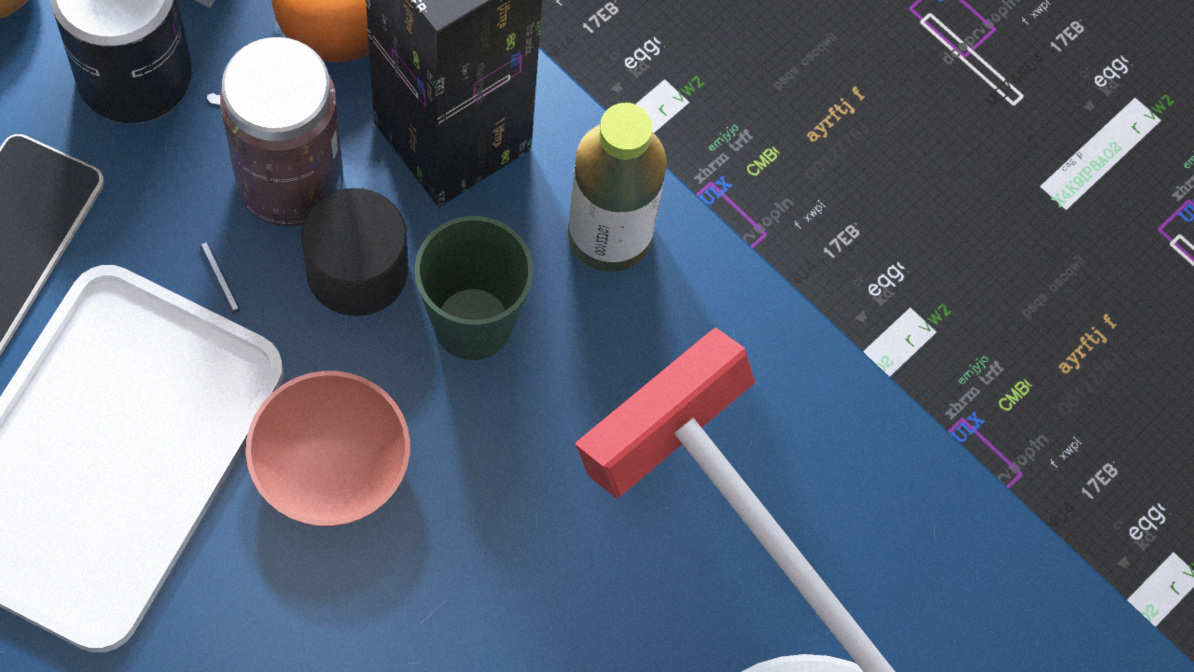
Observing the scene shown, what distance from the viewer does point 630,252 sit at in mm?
1435

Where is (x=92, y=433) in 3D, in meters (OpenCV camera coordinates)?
(-0.304, 0.059, 1.394)

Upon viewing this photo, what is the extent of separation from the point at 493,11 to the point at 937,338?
1218 mm

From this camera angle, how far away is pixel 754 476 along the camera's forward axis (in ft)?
4.631

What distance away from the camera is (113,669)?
1.344 meters

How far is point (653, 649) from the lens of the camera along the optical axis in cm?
136.8

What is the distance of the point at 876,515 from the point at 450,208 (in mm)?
330

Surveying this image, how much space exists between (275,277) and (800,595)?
0.380 meters

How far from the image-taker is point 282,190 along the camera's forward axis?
1.401 metres

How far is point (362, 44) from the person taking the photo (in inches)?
57.33

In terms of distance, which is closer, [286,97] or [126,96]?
[286,97]

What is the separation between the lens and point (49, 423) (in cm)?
139.5

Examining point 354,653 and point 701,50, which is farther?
point 701,50

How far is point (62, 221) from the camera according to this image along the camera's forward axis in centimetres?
143.9

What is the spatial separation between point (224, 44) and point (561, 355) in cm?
30.5

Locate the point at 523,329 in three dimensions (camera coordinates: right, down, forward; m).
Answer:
(-0.046, -0.004, 1.439)

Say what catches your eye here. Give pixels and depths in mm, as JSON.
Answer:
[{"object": "jar", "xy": [281, 129], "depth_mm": 1334}, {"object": "can", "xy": [126, 55], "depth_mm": 1390}]

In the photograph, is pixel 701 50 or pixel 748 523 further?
pixel 701 50
